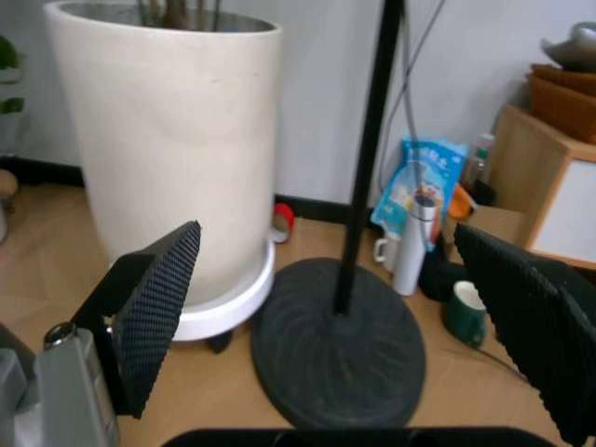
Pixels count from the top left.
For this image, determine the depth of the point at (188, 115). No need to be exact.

47 cm

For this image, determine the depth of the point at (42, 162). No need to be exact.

112 cm

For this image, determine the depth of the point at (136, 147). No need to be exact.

47 cm

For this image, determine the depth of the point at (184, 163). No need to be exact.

49 cm

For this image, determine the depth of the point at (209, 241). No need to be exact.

57 cm

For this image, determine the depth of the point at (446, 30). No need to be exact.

88 cm

